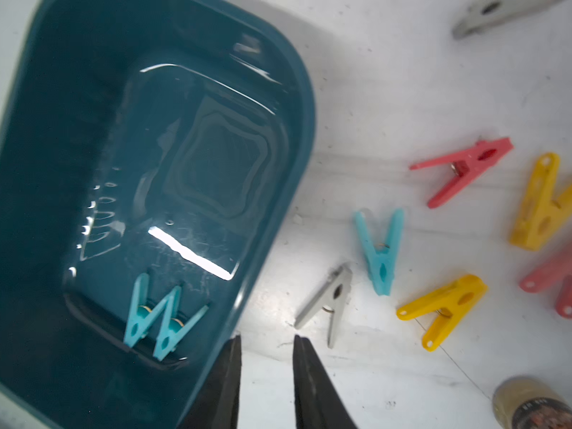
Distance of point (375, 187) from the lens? It's roughly 6.9 inches from the lens.
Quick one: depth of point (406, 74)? I'd estimate 6.6 inches.
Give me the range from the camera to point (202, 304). Point (202, 304) sits about 7.4 inches away.
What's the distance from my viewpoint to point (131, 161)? I'd estimate 7.2 inches.
